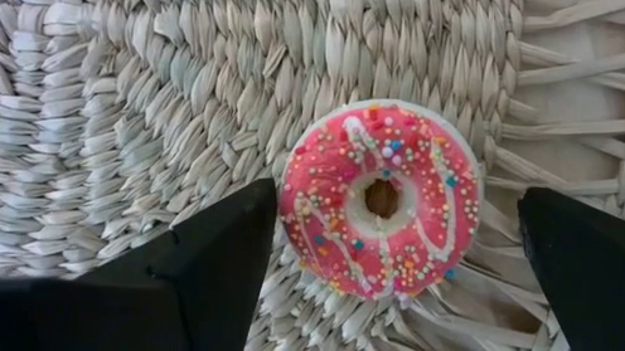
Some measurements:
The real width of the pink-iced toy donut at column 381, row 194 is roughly 1.8 inches.
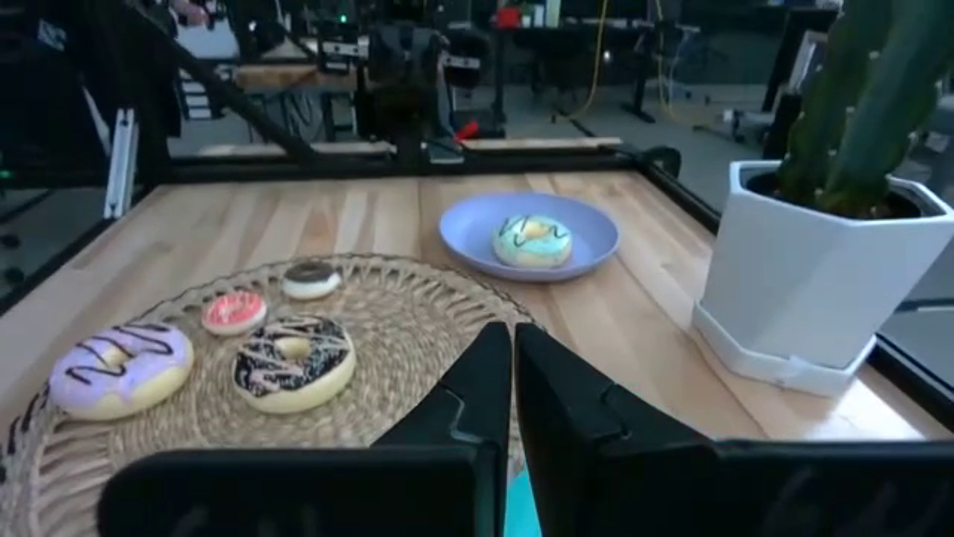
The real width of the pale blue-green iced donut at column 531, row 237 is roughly 3.2 inches.
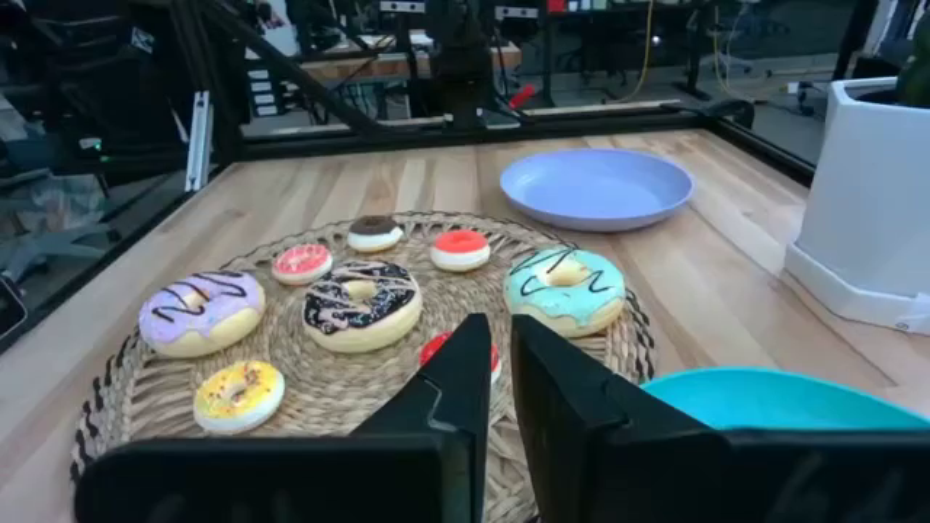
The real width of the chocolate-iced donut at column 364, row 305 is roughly 3.0 inches.
